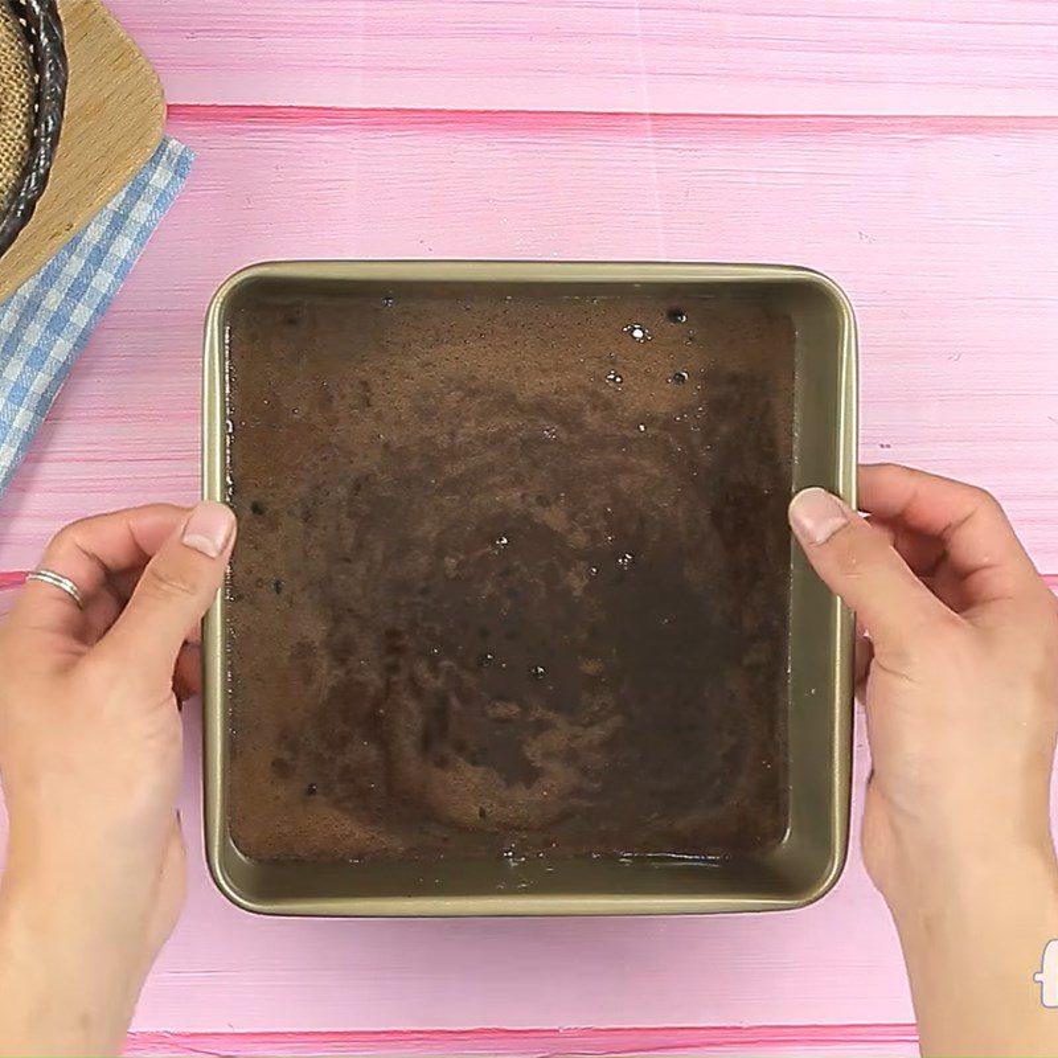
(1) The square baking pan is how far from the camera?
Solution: It's 25.5 inches away.
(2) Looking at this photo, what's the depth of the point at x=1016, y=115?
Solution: Estimated at 28.0 inches.
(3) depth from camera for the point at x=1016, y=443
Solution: 28.1 inches from the camera.
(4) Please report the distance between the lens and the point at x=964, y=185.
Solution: Around 27.9 inches.
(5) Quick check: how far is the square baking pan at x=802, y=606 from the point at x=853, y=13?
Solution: Just about 9.1 inches.
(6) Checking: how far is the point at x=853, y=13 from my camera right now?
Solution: Roughly 27.8 inches from the viewpoint.
